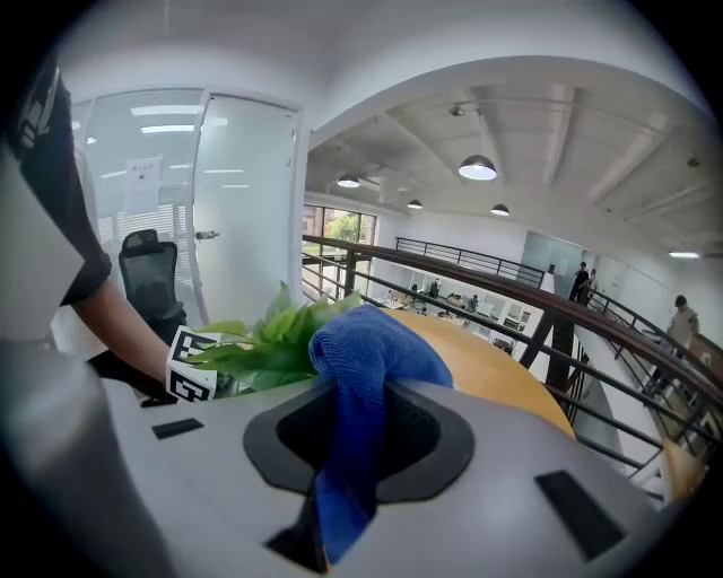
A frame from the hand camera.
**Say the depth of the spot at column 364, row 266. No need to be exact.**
Roughly 7.7m.

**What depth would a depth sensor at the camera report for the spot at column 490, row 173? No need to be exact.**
Roughly 1.7m.

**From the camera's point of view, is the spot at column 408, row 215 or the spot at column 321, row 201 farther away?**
The spot at column 408, row 215.

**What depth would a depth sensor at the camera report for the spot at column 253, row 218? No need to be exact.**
Roughly 1.4m.

